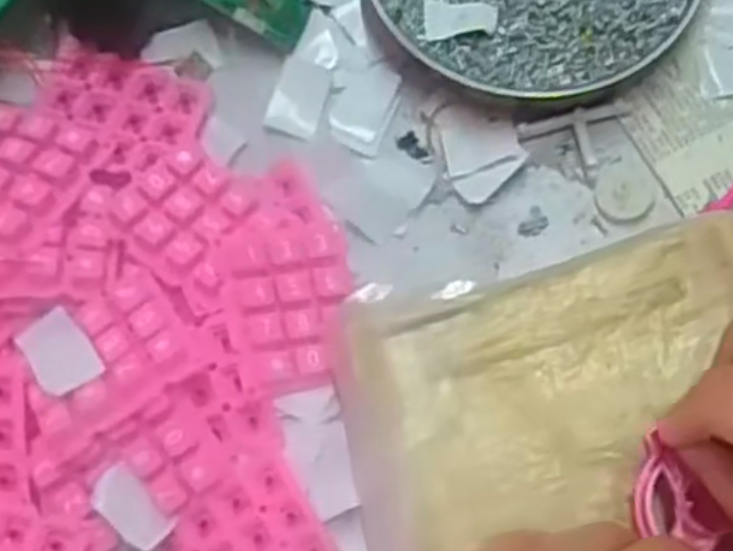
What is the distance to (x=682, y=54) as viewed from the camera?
378mm

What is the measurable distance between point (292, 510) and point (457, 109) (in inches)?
6.67

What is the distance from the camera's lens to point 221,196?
0.37 m

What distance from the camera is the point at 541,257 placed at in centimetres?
36.3

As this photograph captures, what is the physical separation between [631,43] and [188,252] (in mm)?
189

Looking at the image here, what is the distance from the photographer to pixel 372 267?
1.218ft

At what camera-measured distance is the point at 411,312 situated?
33.1 cm

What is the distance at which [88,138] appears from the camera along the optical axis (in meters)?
0.38

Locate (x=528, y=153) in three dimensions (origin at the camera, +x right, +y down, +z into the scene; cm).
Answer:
(6.5, -4.8, 37.1)

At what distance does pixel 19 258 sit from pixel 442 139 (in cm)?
15.9

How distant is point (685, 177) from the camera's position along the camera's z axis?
1.191 feet

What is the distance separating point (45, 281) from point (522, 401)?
172mm

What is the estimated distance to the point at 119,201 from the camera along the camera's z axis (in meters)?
0.36

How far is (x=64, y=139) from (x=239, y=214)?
0.07 meters

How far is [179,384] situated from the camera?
0.34 m

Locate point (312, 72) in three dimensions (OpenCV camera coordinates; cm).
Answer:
(-2.0, -8.0, 39.5)

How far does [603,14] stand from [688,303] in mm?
129

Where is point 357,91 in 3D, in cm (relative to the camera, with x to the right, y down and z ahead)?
(-0.2, -7.4, 39.4)
